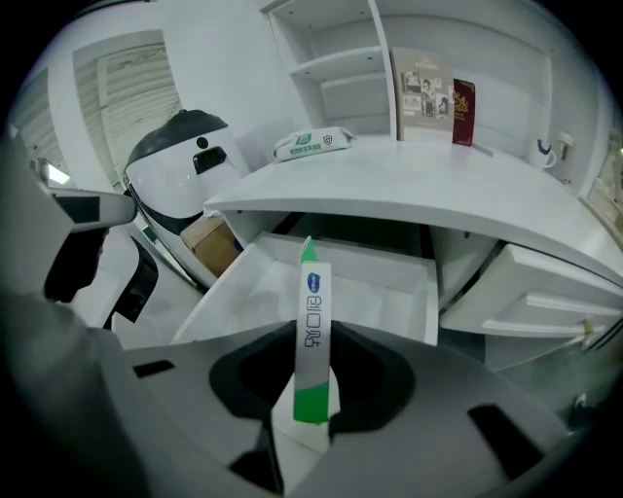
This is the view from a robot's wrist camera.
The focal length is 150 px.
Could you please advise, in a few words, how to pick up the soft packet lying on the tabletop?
Grip it gently without squeezing hard.
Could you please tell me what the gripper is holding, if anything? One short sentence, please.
The gripper is holding a slim white and green box.
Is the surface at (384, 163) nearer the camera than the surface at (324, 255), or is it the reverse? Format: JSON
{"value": "surface at (384, 163)"}
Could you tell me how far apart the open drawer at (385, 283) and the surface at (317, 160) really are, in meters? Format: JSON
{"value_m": 0.255}
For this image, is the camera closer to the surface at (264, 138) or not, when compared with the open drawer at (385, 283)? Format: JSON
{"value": false}
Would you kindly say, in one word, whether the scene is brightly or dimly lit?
Brightly
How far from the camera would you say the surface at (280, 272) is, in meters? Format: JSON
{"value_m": 0.337}
